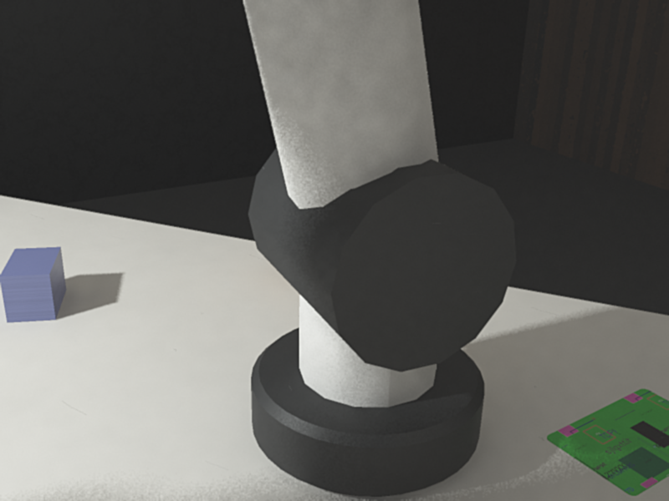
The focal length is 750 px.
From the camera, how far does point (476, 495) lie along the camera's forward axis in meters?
0.35

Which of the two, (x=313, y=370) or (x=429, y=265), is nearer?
(x=429, y=265)

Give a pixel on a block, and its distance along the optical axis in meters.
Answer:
[33, 285], 0.488 meters

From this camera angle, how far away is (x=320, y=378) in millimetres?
362

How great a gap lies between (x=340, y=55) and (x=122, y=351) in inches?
10.35

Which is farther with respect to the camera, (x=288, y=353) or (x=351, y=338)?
(x=288, y=353)

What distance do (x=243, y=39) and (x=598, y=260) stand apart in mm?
1637

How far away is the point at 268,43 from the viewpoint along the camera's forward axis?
0.964 ft

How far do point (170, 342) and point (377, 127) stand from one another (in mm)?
240

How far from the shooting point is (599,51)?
346.2 centimetres

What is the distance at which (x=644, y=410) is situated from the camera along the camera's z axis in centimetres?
41.9

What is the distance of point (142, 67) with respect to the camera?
9.553 ft

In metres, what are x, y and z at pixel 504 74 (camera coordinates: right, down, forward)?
(0.871, -0.901, 3.860)

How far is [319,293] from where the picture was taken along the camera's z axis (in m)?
0.32

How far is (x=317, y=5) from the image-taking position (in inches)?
10.83

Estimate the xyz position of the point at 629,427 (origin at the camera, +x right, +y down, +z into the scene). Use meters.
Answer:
(0.158, 0.095, 0.404)

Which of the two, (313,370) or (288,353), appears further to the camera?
(288,353)

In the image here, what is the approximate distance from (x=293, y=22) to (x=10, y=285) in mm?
301
